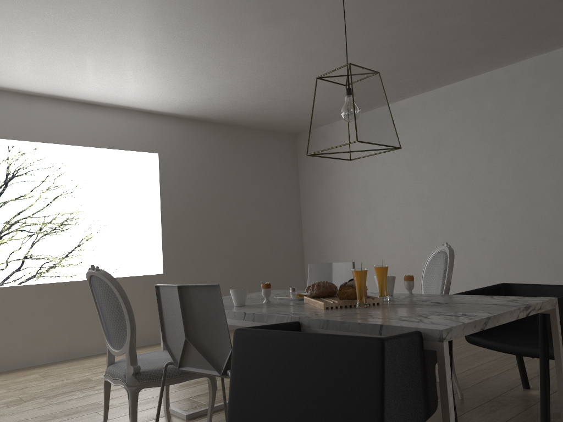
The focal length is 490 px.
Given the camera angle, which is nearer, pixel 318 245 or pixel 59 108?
pixel 59 108

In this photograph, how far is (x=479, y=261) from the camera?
4.55 m

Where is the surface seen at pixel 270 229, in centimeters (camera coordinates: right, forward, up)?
(-14, 602, -23)

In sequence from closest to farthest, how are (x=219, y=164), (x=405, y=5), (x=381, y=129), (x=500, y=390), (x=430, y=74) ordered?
(x=381, y=129), (x=500, y=390), (x=405, y=5), (x=430, y=74), (x=219, y=164)

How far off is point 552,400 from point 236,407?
1.80 metres

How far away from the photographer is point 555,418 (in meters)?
2.23

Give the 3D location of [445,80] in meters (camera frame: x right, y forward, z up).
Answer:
(1.57, 4.67, 1.25)

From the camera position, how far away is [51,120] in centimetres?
446

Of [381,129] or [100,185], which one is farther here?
[100,185]

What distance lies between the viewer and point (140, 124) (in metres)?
5.03

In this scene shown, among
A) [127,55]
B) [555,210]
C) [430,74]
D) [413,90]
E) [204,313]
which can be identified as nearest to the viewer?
[204,313]

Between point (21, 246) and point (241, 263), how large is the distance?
2.27 m

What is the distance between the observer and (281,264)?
608 centimetres

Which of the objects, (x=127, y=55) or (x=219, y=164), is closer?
(x=127, y=55)

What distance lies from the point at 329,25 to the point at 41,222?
3.27 metres

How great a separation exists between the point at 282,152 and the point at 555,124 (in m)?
3.18

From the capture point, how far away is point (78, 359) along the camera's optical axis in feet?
14.2

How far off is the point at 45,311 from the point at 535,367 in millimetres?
3860

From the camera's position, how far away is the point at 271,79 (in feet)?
14.3

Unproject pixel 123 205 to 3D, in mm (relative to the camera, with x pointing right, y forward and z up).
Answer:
(-1697, 5252, 62)

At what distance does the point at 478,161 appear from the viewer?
15.0 feet

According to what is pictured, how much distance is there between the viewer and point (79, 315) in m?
4.44

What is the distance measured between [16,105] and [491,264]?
4489 mm
